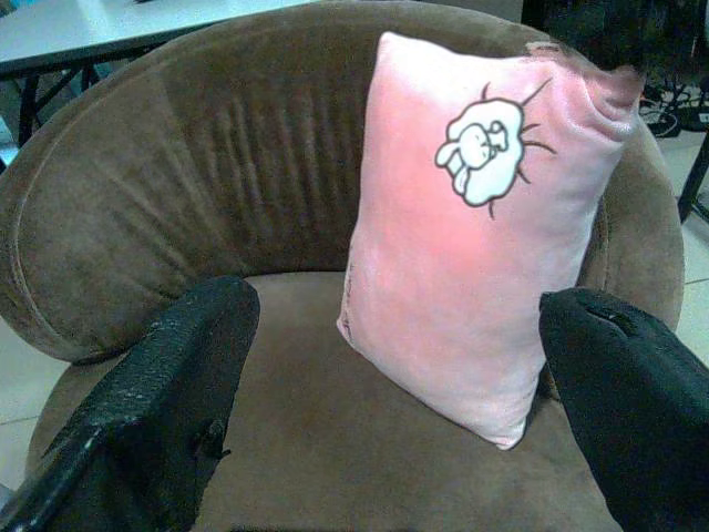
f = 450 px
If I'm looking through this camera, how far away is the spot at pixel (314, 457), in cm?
About 49.5 cm.
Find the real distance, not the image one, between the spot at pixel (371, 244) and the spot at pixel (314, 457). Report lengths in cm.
About 24.3 cm.
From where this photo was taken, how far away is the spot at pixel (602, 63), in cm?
About 33.4 cm.
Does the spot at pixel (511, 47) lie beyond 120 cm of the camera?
No.
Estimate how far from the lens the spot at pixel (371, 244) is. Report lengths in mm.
About 506 mm.
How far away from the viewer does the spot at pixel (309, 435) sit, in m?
About 0.515 m.
